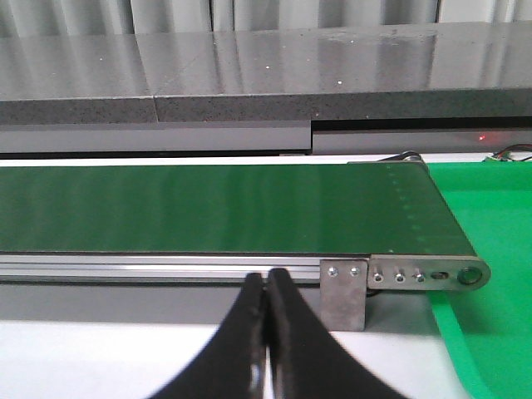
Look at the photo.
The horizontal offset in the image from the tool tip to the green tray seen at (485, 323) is 165 mm to the right.
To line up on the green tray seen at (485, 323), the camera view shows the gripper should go down.
